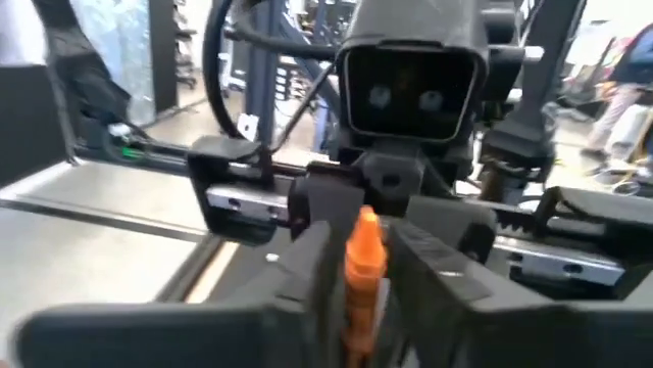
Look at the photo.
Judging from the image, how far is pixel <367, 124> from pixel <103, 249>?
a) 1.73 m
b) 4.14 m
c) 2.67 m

a

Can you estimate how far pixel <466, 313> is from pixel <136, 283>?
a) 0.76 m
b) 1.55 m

b

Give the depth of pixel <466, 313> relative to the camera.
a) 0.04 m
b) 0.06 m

b

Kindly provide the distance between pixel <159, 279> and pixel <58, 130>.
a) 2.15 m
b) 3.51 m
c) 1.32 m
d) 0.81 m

c

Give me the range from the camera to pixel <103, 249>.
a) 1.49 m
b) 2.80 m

a

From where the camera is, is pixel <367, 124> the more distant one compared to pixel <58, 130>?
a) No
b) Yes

a

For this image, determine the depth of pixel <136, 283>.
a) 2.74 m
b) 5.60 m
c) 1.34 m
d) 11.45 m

c

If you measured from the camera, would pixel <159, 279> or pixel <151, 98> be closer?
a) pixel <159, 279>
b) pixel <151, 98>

a

